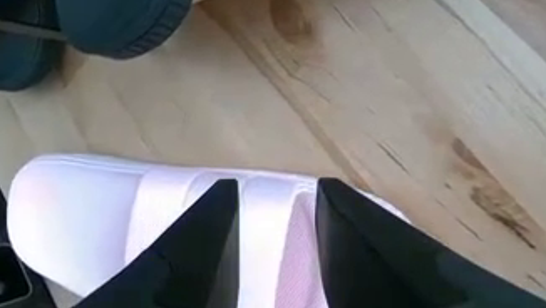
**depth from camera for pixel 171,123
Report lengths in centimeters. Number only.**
30.8

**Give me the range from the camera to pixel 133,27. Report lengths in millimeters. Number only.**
218

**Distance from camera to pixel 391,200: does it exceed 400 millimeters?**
no

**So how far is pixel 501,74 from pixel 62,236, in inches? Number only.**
9.5

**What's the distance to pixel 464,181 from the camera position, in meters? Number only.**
0.235

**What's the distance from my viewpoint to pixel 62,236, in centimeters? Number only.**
30.7

